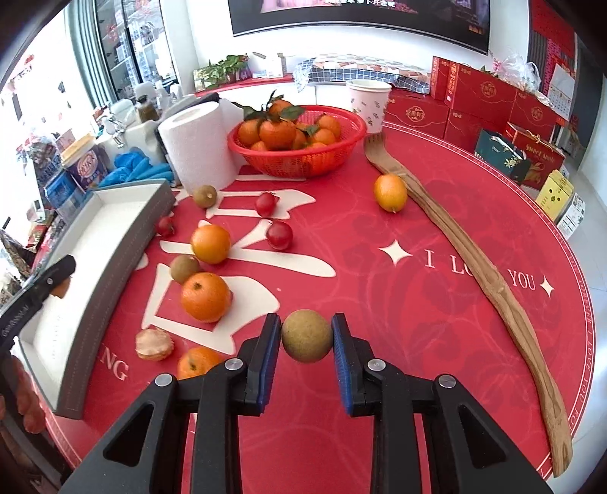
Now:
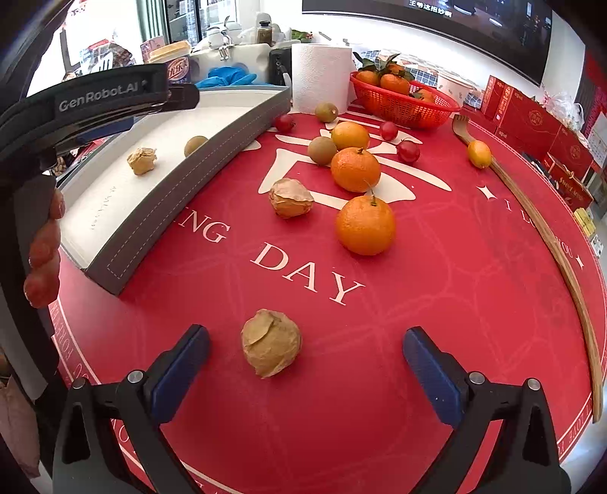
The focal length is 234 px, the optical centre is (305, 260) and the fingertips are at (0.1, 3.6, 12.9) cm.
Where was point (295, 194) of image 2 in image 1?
[150, 348]
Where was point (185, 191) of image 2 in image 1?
[96, 330]
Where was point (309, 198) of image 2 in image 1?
[162, 348]
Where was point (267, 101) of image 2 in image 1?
[145, 206]
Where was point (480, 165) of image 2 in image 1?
[390, 209]
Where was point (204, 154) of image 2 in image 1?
[101, 289]
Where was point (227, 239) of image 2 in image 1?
[127, 377]
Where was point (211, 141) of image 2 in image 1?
[105, 273]
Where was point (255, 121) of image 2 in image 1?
[135, 239]
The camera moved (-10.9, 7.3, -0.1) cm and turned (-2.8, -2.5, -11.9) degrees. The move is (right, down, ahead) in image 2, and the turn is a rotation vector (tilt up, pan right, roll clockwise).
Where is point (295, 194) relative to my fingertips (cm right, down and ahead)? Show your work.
Match in image 1: (150, 348)
Lens distortion: too large to triangulate
Estimated depth ~ 14.1 cm
Right of the camera = (x - centre x) * depth / focal length = (295 - 305) * 14.1 / 234 = -0.6 cm
Down from the camera = (y - centre y) * depth / focal length = (194 - 260) * 14.1 / 234 = -4.0 cm
Offset = (right, down, depth) - fingertips = (-0.6, -4.0, 14.1) - (0.1, 3.6, 12.9) = (-0.7, -7.6, 1.2) cm
Would the fingertips close on that exact spot? no
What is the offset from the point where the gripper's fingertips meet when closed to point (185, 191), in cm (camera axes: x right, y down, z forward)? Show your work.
Match in image 1: (96, 330)
Lens distortion: too large to triangulate
Estimated depth ~ 15.6 cm
Right of the camera ~ -9.2 cm
Down from the camera ~ -5.2 cm
Offset = (right, down, depth) - fingertips = (-9.2, -5.2, 15.6) - (0.1, 3.6, 12.9) = (-9.3, -8.8, 2.7) cm
Would the fingertips close on that exact spot? no
